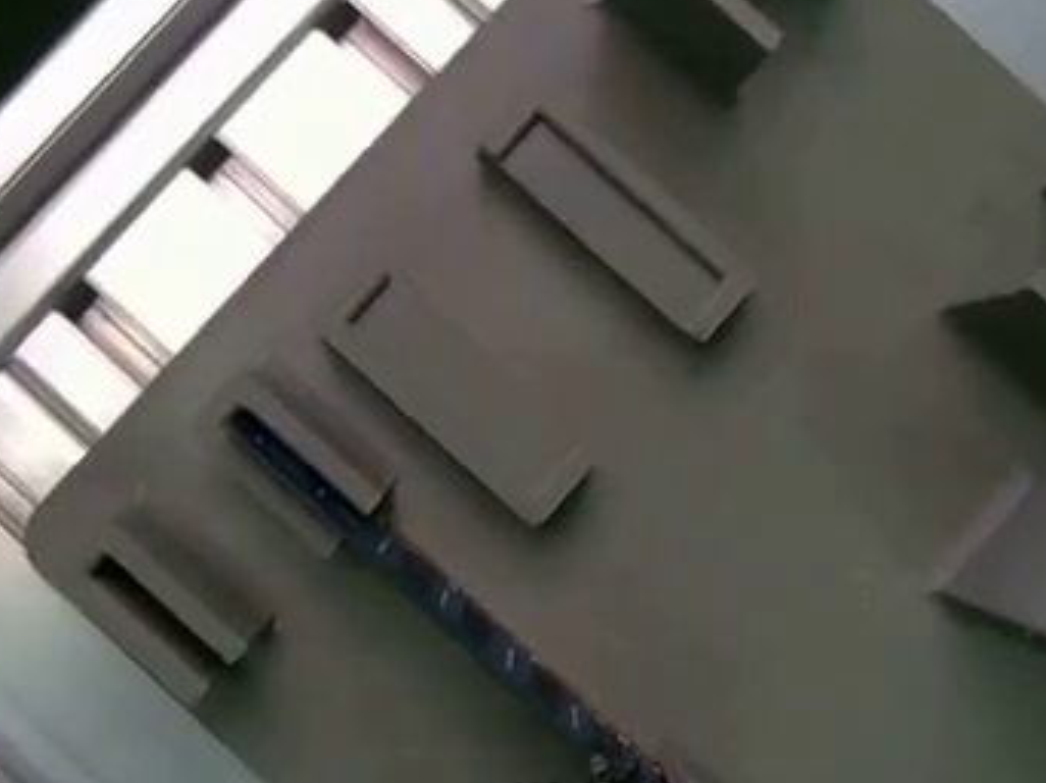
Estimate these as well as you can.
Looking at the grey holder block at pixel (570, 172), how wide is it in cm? About 1.7cm
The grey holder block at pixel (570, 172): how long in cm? About 5.5cm
